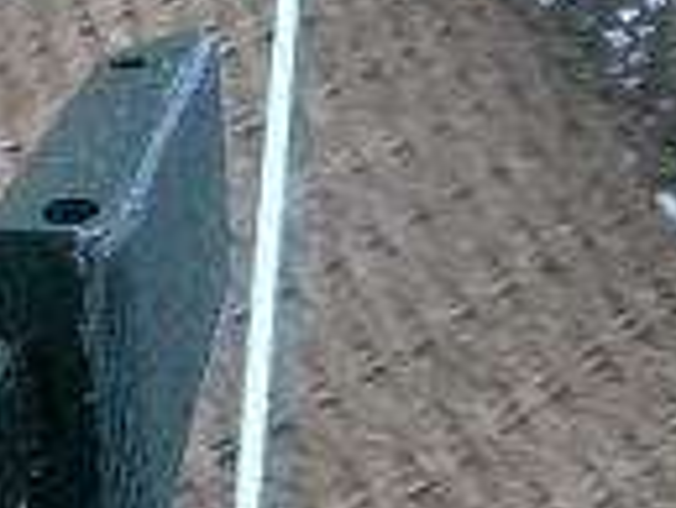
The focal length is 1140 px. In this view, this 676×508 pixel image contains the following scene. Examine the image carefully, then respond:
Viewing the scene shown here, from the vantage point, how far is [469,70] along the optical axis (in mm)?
299

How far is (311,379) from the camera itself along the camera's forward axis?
0.840 feet

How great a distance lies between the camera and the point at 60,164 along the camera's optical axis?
0.09 meters

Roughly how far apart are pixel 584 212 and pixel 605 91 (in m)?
0.04

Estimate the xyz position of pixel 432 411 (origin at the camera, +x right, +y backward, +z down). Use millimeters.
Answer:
(21, -252, 35)

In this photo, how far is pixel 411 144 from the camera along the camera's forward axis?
288 mm

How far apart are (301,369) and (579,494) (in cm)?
6.7

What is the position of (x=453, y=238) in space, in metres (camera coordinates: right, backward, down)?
(0.028, -0.274, -0.004)

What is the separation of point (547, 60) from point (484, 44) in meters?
0.02

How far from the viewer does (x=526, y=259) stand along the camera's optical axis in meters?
0.27

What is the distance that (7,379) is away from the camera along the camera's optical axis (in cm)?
8.1

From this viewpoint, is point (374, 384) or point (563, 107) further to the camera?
point (563, 107)

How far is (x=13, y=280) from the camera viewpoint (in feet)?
0.27

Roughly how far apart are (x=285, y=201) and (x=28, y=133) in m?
0.07

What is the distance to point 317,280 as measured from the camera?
26.9 centimetres

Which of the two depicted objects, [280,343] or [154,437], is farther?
[280,343]
